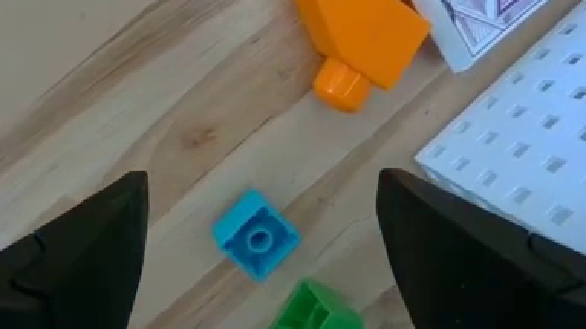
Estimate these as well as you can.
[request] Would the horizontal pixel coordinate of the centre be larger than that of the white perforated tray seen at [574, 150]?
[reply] no
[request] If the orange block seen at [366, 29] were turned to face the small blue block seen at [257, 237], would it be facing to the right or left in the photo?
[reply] left
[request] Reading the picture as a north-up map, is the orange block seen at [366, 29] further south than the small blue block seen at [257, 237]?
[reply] no
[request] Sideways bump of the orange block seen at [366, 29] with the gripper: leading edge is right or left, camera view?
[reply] right
